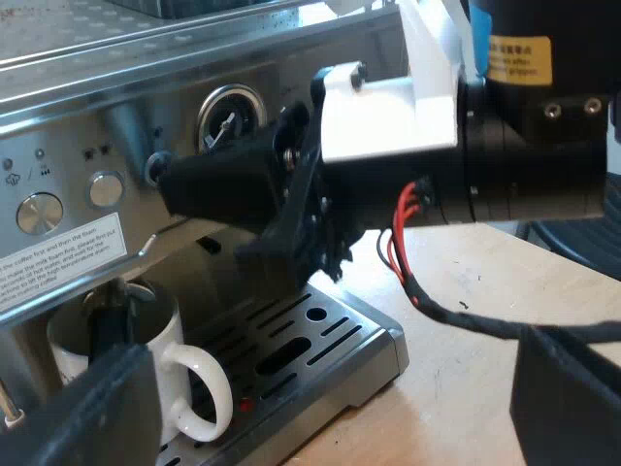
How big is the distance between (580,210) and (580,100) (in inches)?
1.72

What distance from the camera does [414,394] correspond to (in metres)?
0.524

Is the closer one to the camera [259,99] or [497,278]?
[259,99]

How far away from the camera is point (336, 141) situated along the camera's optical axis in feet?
0.718

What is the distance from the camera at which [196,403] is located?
1.444 ft

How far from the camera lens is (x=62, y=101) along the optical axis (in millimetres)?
236

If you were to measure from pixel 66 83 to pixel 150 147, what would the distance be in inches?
1.84

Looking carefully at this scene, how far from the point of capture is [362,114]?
22.0 cm

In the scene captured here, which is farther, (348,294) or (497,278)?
(497,278)

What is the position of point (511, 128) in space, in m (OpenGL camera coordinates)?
(0.069, 0.042, -0.210)

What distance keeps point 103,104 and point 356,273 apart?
453 mm

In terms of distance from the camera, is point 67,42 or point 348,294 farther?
point 348,294

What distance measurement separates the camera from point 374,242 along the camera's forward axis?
724 millimetres

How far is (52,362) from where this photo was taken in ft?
1.312

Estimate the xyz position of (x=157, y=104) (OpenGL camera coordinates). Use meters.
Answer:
(-0.073, 0.065, -0.268)

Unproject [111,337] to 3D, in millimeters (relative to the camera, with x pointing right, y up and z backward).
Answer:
(-102, -44, -292)

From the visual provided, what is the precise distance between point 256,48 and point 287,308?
0.280 metres

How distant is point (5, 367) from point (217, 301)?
17.5 centimetres

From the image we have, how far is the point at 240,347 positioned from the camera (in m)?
0.489

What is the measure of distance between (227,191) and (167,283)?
0.753 ft

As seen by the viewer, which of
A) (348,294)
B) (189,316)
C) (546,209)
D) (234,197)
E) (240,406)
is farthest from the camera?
(348,294)

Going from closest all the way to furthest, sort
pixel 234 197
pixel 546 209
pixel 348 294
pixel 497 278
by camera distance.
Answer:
pixel 546 209 < pixel 234 197 < pixel 348 294 < pixel 497 278

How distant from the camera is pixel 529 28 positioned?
7.28 inches
